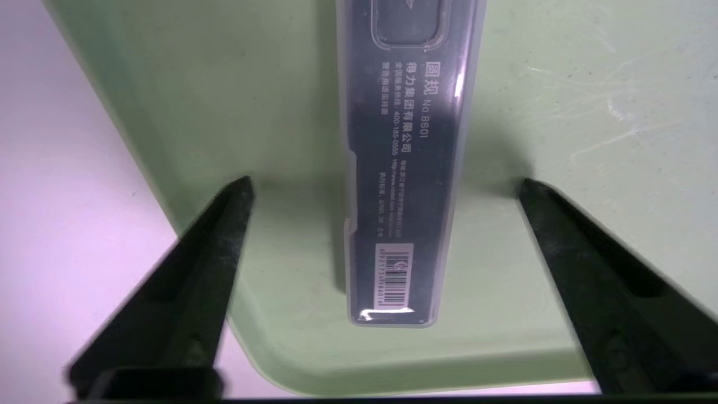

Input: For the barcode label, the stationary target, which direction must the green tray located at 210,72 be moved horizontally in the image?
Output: right
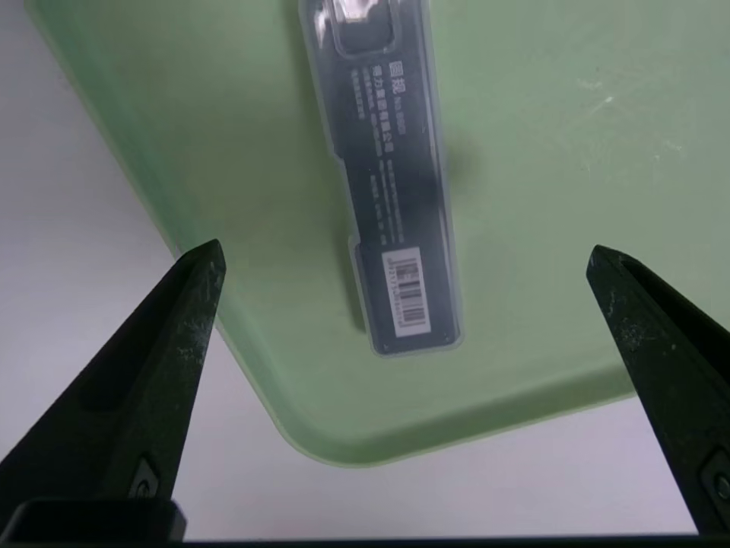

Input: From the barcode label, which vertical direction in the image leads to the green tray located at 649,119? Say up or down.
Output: up
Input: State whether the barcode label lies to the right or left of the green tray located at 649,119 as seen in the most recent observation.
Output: left
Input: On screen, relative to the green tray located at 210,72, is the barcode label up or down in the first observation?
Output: down
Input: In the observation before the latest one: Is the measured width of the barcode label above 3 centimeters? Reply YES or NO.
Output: NO
